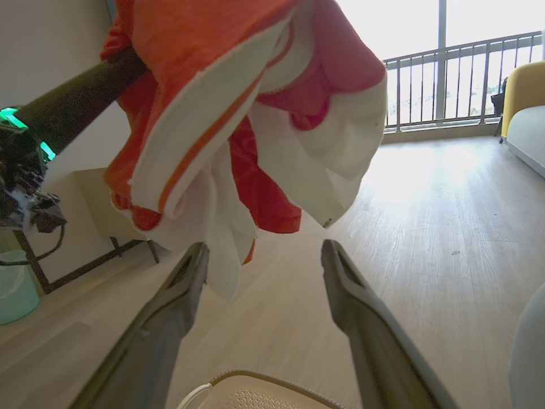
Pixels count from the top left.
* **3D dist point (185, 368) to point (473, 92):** 357 cm
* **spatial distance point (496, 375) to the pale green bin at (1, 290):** 160 cm
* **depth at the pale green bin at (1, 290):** 103 cm
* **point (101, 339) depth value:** 90 cm
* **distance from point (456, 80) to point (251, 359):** 344 cm
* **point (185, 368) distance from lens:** 74 cm
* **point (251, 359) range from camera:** 74 cm
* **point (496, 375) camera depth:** 61 cm
